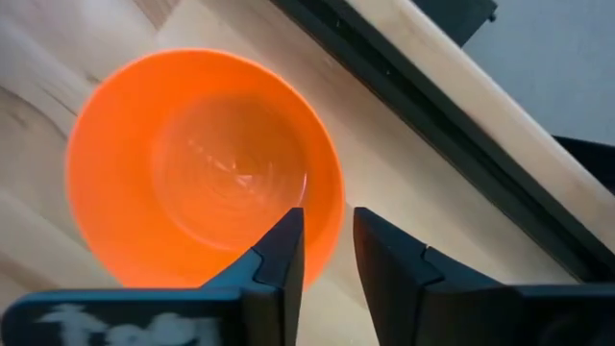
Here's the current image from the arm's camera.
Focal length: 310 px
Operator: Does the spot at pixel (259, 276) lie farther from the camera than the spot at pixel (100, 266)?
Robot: No
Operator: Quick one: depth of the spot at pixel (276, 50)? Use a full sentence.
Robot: The range from the camera to the spot at pixel (276, 50) is 6 in.
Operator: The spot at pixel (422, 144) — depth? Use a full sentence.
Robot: Seen from the camera, the spot at pixel (422, 144) lies at a depth of 7 in.
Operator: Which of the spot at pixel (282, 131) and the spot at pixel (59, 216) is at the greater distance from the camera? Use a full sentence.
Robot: Of the spot at pixel (282, 131) and the spot at pixel (59, 216), the more distant from the viewpoint is the spot at pixel (59, 216).
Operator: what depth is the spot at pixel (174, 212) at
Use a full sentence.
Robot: From the lens, the spot at pixel (174, 212) is about 7 in away.
